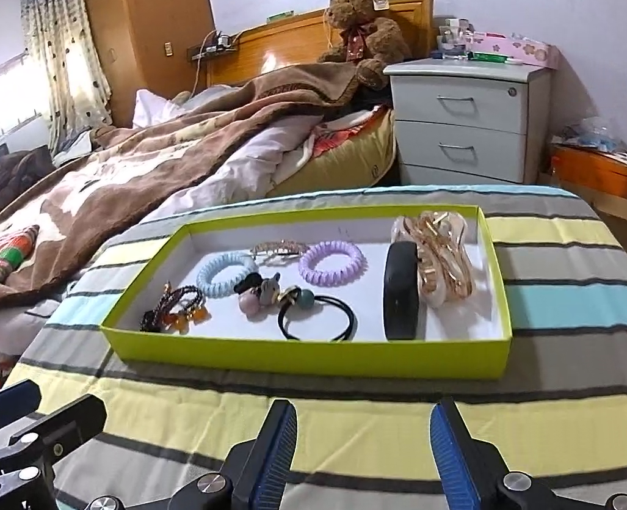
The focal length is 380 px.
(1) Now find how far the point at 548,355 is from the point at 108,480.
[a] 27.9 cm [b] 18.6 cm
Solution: [a] 27.9 cm
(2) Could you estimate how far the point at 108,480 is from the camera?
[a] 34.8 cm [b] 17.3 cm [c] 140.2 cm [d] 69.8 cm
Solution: [b] 17.3 cm
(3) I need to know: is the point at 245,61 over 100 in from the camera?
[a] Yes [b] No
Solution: [b] No
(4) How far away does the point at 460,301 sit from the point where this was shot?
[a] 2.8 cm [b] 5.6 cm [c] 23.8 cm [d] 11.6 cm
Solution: [c] 23.8 cm
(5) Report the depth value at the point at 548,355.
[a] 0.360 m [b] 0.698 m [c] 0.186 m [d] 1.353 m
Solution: [c] 0.186 m
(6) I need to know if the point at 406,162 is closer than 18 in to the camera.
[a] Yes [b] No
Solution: [b] No
